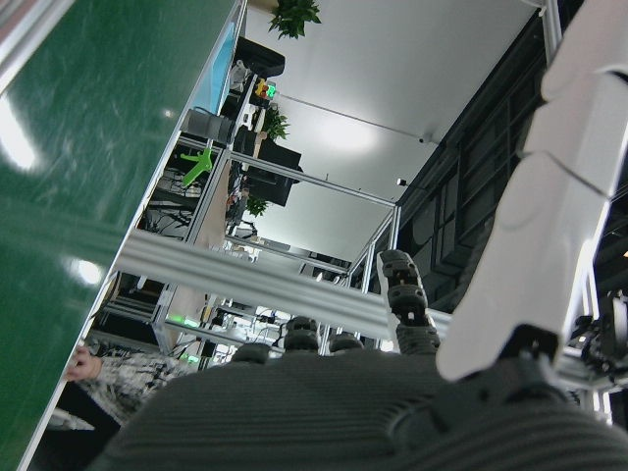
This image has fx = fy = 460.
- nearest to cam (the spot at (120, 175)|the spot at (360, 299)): the spot at (120, 175)
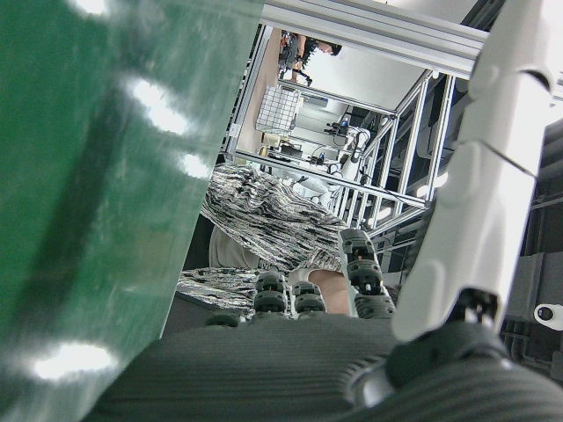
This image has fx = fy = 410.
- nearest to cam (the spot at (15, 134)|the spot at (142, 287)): the spot at (15, 134)
